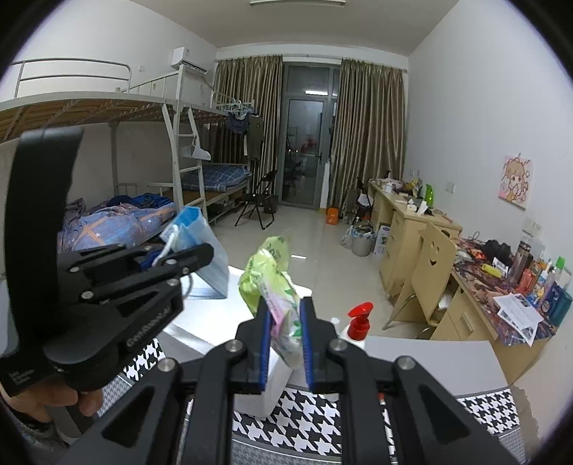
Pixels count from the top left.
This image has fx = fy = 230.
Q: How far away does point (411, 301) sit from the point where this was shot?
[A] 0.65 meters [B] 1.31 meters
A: [B] 1.31 meters
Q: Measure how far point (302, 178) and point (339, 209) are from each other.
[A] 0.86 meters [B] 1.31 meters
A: [A] 0.86 meters
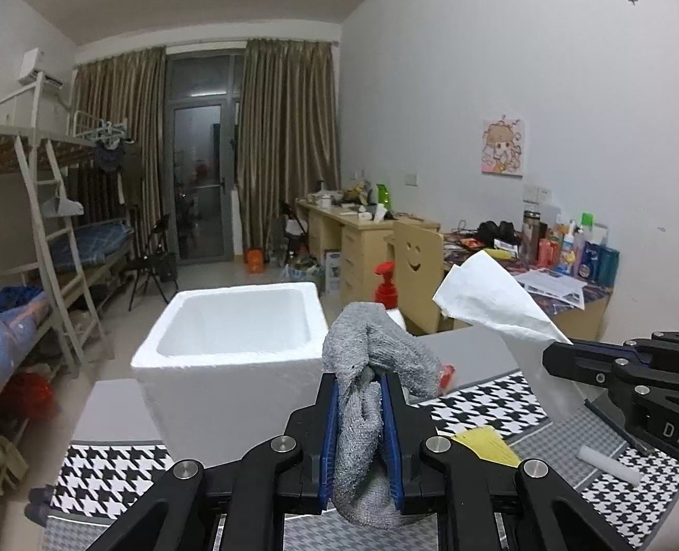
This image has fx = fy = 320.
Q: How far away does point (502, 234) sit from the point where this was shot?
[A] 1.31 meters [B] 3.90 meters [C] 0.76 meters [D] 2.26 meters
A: [A] 1.31 meters
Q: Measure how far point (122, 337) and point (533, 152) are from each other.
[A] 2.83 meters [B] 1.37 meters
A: [A] 2.83 meters
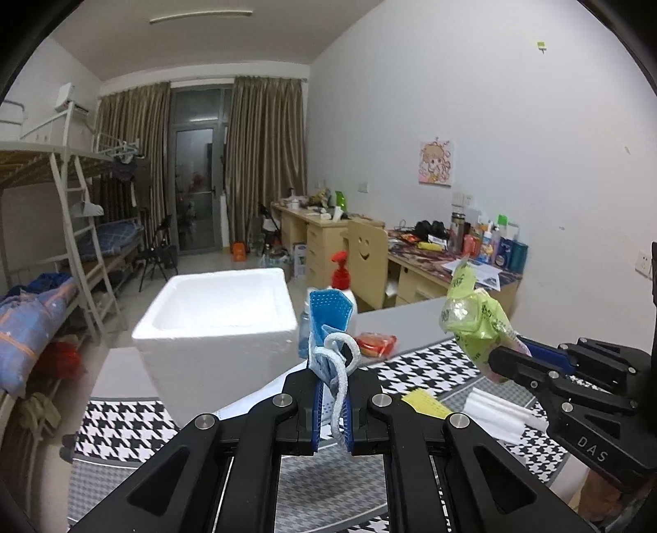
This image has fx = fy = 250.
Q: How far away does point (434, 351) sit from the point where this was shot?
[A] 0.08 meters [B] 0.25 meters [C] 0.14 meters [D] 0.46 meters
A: [D] 0.46 meters
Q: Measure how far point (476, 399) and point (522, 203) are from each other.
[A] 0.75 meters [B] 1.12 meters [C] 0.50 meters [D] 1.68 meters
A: [B] 1.12 meters
